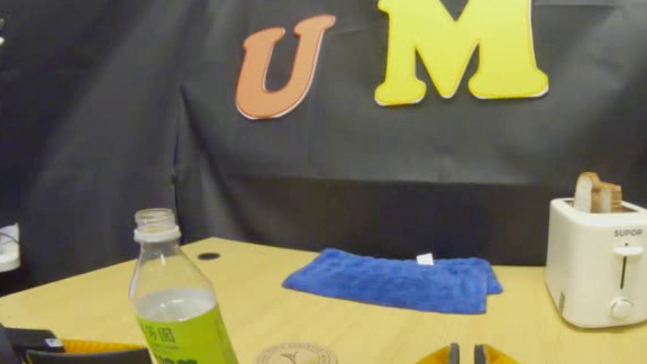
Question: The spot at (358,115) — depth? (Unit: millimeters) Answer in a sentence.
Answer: Along the camera's viewing axis, the spot at (358,115) is 782mm out.

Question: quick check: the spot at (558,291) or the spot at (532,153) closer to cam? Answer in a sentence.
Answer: Between the spot at (558,291) and the spot at (532,153), the one closer to the camera is the spot at (558,291).

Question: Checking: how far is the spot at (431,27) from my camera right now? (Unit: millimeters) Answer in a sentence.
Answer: The spot at (431,27) is at a depth of 678mm.

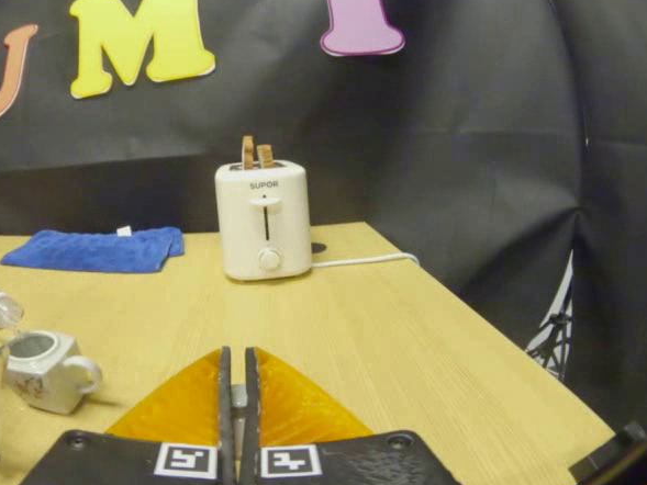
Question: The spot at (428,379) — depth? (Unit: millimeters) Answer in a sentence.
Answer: Along the camera's viewing axis, the spot at (428,379) is 264mm out.

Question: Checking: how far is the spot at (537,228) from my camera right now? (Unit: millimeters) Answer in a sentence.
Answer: The spot at (537,228) is at a depth of 599mm.

